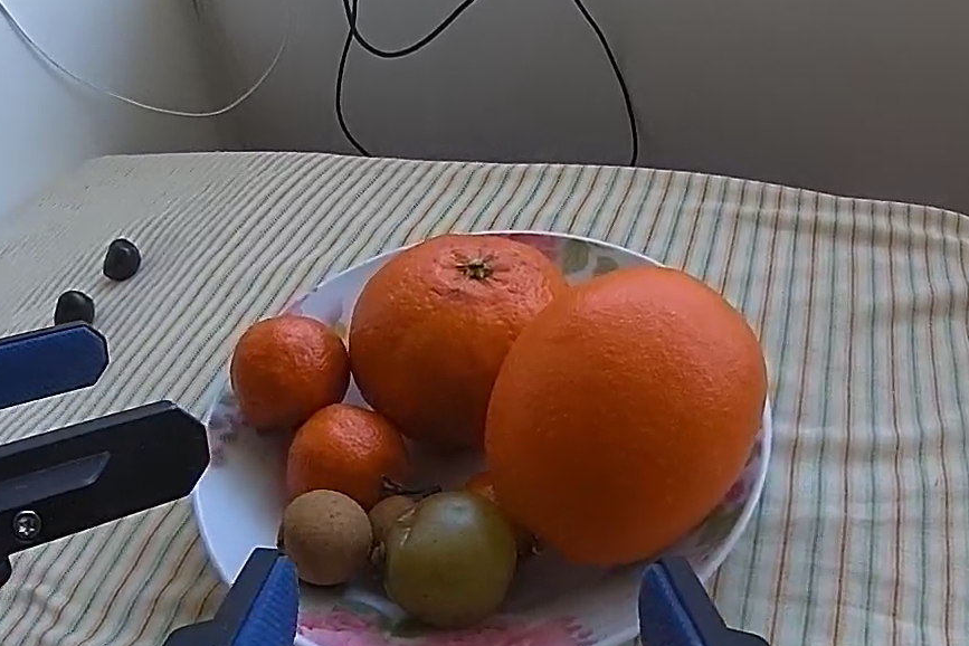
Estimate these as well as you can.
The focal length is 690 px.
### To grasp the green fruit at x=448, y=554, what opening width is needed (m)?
0.031

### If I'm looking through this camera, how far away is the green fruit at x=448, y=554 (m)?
0.157

